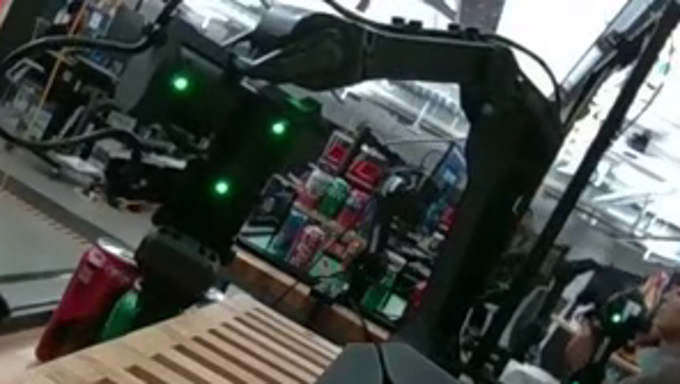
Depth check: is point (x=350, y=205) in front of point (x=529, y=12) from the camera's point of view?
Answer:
yep
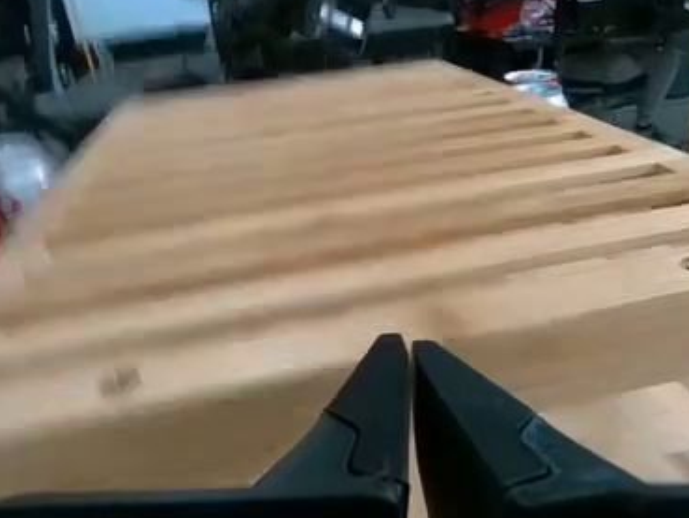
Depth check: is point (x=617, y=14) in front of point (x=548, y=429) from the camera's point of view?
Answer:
nope
